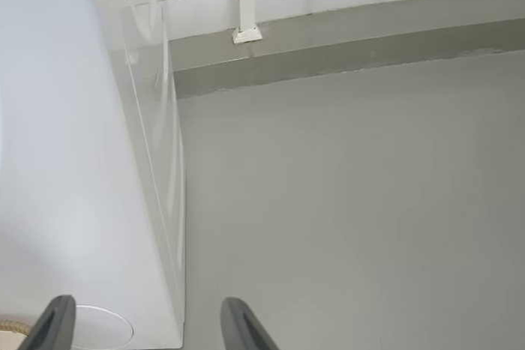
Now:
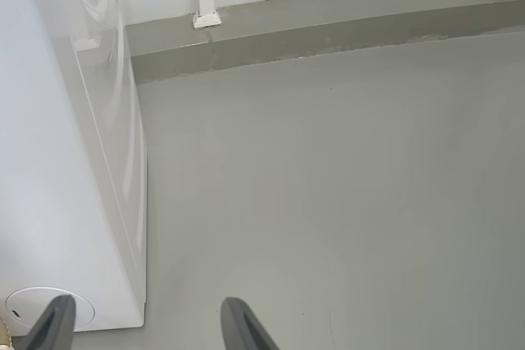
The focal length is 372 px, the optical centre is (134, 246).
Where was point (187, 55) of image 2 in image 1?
[227, 70]
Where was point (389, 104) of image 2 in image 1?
[442, 121]
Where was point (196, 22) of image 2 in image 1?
[237, 38]
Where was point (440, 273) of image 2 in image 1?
[504, 304]
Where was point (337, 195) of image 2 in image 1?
[388, 217]
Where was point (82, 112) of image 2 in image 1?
[135, 133]
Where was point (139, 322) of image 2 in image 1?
[178, 343]
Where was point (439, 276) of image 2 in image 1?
[503, 307]
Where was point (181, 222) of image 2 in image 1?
[221, 241]
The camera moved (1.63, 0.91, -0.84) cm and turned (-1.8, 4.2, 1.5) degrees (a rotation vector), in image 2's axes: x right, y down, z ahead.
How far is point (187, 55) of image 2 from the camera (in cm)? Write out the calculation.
Match in image 1: (227, 70)
Lens distortion: small
Without the rotation = (227, 70) rotated by (1.8, -4.2, -1.5) degrees = (195, 56)
Parallax in x = 195 − 187 = 8 px, too small to triangulate
Depth by eye ≈ 85.2 cm
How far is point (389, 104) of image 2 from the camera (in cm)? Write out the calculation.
Match in image 1: (442, 121)
Lens distortion: too large to triangulate
Depth by eye ≈ 70.6 cm
